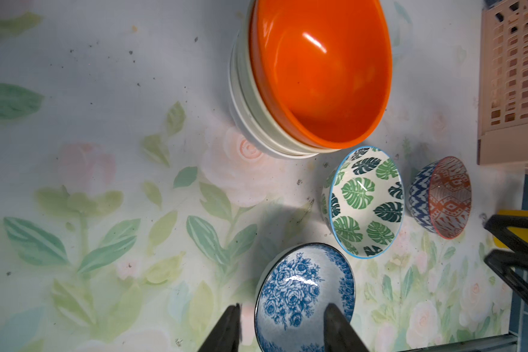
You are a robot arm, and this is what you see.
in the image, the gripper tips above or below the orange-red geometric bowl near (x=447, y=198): below
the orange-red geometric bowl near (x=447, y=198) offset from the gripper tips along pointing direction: 9.6 inches
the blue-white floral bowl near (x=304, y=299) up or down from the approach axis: down
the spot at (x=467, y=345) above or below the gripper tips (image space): below
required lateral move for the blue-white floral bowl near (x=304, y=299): right
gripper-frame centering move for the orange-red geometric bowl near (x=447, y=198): right: 11.3 inches, then down: 3.1 inches
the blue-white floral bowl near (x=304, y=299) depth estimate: 9.7 inches
